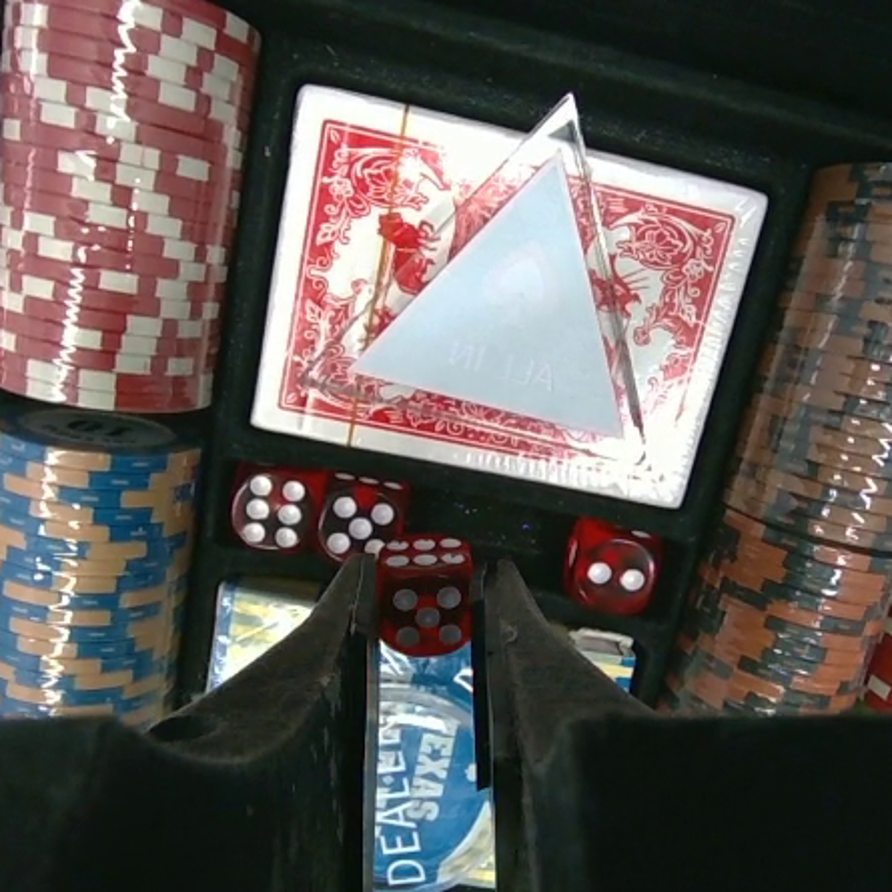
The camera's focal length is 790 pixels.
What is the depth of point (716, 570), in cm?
16.2
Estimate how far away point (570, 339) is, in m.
0.148
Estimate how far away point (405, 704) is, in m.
0.169
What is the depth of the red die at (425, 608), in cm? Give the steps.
True size ≈ 2.3 cm
Opposite edges: (425, 536), (425, 656)
Size in pixels = 656 - 536 = 120 px
Distance = focal length × true size / size in pixels = 790 × 2.3 / 120 = 15.1 cm
